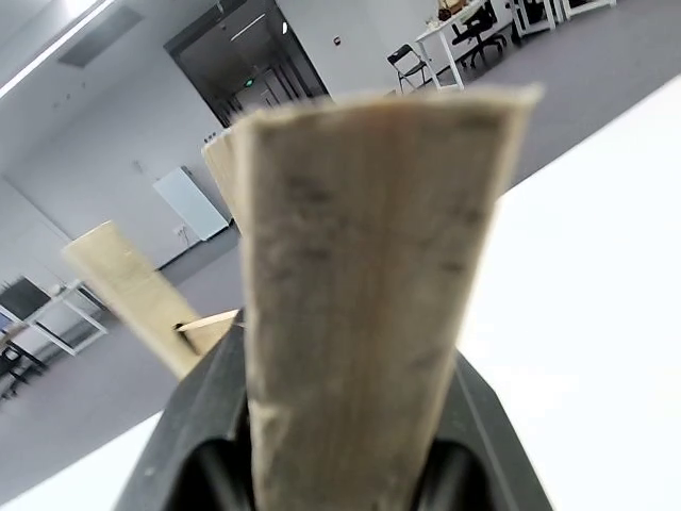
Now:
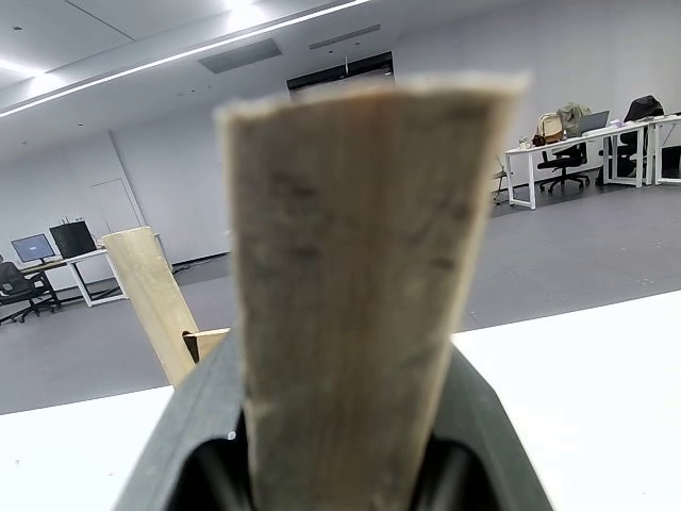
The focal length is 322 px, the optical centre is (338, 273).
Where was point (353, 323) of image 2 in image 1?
moved
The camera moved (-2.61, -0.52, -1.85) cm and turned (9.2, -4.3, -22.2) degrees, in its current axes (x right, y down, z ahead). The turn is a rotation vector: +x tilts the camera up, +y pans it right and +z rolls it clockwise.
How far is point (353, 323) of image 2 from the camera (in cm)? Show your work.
Same point in image 1: it moved, so can't triangulate
Depth ≈ 10.7 cm
